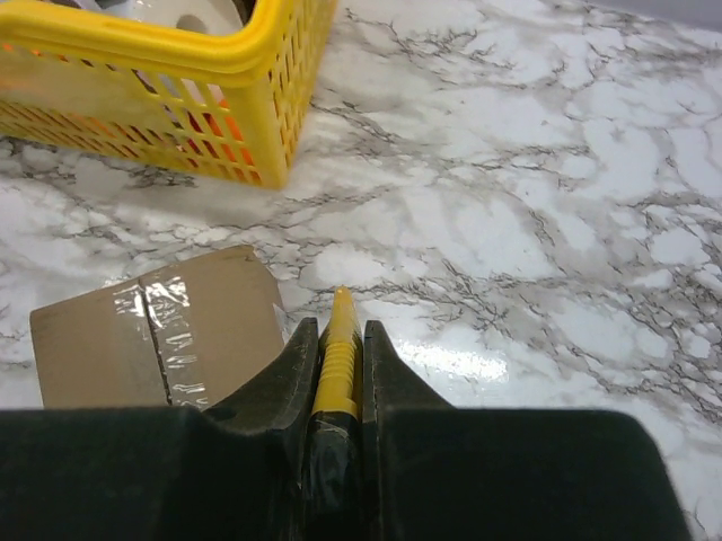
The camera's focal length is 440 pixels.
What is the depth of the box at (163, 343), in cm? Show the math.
True size: about 16.8 cm
Endpoints: (39, 379), (277, 310)
Size in pixels = sqrt((277 - 39)^2 + (379 - 310)^2) = 248 px
Distance from the camera = focal length * true size / size in pixels = 440 * 16.8 / 248 = 29.8 cm
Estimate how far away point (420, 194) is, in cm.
44.5
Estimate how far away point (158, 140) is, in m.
0.36
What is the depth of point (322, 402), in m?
0.09
